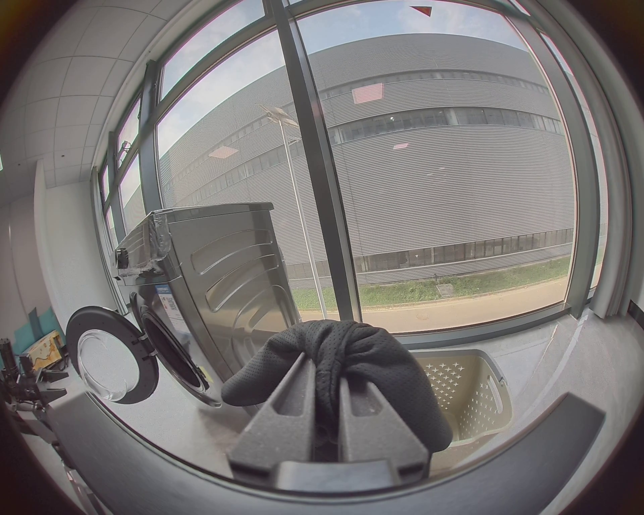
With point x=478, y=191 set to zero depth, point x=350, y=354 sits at -49 cm.
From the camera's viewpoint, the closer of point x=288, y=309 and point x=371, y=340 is point x=371, y=340.
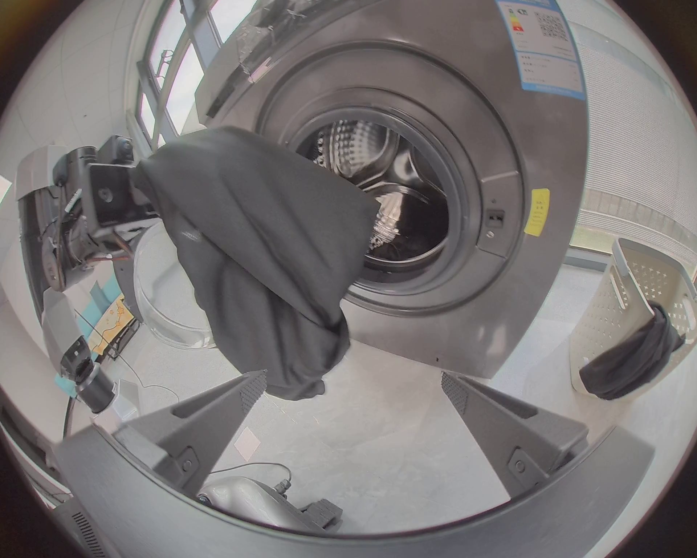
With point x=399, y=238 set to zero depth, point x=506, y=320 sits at -31 cm.
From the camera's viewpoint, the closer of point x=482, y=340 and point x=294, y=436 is point x=482, y=340.
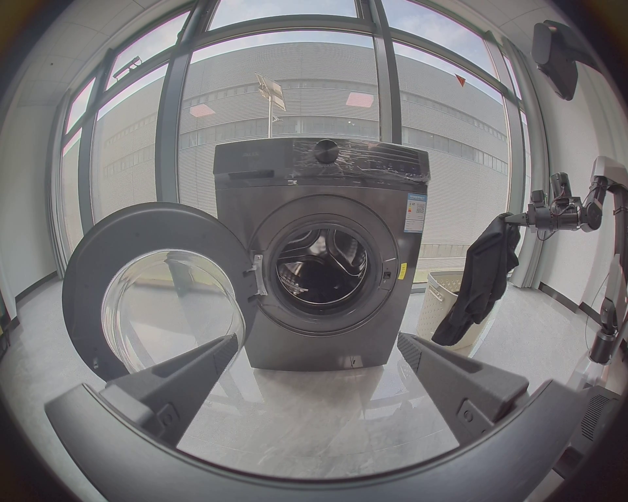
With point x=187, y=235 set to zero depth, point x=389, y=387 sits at 25 cm.
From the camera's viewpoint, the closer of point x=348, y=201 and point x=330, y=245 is point x=348, y=201.
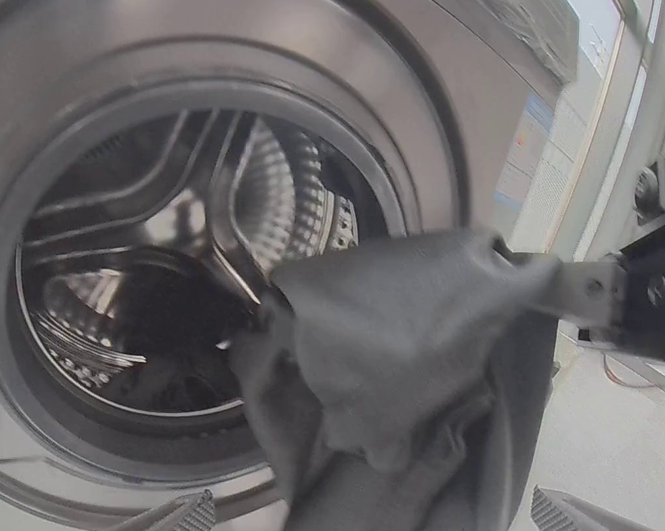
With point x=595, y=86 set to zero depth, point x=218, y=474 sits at -114 cm.
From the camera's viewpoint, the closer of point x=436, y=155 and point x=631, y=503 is point x=436, y=155.
